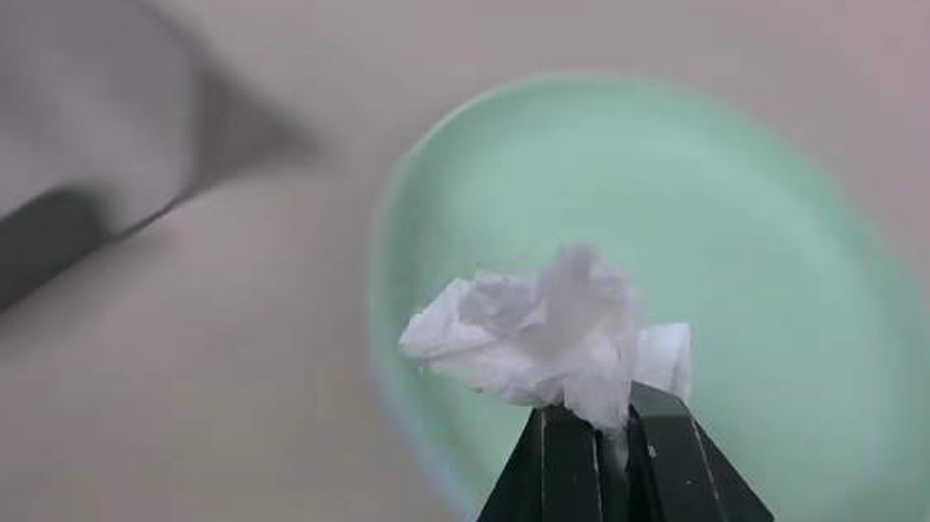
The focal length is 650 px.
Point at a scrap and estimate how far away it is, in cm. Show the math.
Position in the image: (539, 331)
Endpoints: (526, 406), (591, 248)
Apparent size = √((591 − 526)² + (406 − 248)²) = 171 px
Physical size ≈ 2.3 cm
Distance = focal length × physical size ÷ apparent size = 650 × 2.3 ÷ 171 = 8.7 cm
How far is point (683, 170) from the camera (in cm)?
25.8
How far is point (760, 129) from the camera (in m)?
0.275
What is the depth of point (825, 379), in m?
0.237
